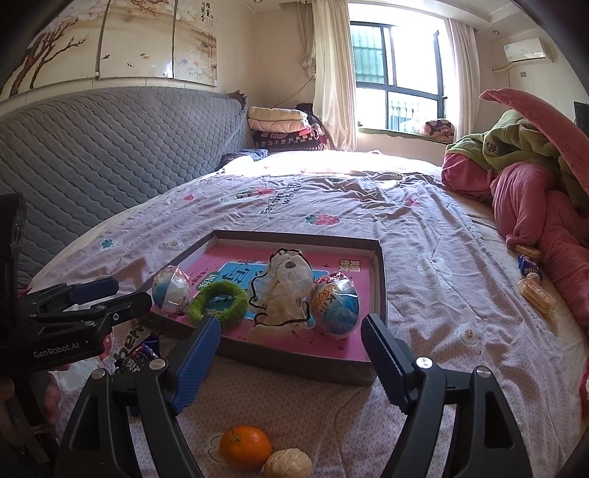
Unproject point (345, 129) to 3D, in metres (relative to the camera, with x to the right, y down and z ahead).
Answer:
(0.606, -1.463, 2.252)

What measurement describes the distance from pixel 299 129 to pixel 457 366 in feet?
6.384

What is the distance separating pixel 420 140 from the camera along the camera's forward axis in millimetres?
2196

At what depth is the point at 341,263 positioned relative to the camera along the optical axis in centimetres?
33.4

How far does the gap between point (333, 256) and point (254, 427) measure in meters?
0.266

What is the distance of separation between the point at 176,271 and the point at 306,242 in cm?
20.7

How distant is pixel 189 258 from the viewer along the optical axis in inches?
14.03

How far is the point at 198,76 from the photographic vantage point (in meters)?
1.204

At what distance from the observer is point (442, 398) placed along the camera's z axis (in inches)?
2.00

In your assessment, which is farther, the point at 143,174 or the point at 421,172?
the point at 421,172

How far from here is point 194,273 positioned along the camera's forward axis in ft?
1.112

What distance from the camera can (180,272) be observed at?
0.259 metres

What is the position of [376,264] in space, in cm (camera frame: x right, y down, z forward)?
(12.0, 1.1, 30.8)

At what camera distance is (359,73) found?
7.965 ft

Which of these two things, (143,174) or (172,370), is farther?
(143,174)

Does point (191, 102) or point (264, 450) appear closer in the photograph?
point (264, 450)

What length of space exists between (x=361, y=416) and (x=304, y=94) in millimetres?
2911
